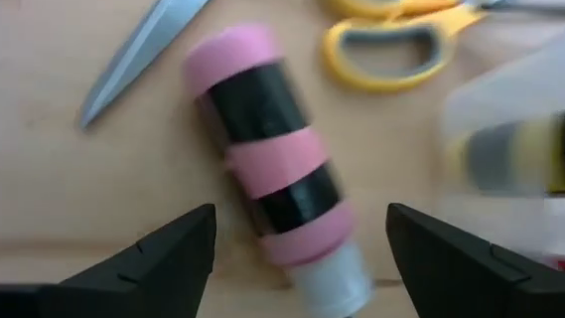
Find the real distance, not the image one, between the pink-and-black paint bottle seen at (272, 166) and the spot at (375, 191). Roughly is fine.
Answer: 71 millimetres
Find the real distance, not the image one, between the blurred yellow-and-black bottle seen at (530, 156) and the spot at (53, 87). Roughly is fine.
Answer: 179 millimetres
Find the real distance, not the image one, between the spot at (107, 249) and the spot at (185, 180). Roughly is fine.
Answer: 35 millimetres
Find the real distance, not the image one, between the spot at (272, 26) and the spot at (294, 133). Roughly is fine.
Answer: 63 millimetres
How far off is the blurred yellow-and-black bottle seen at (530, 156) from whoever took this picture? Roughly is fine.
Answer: 128 millimetres
